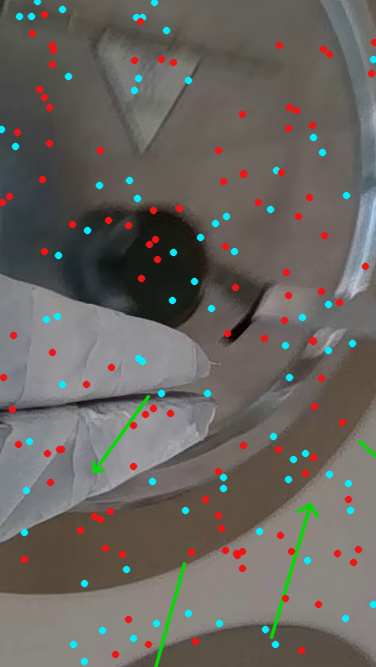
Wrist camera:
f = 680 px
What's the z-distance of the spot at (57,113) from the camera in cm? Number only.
22.4

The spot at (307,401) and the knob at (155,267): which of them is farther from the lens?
spot at (307,401)

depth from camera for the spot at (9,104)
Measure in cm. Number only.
21.4

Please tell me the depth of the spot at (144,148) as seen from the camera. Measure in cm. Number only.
24.4

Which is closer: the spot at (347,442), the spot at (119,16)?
spot at (119,16)

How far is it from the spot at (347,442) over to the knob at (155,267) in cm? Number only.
15.0

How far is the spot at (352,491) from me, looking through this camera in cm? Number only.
33.6

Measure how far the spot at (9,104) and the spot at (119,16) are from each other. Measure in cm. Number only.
5.1

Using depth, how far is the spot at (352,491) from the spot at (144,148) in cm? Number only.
19.6

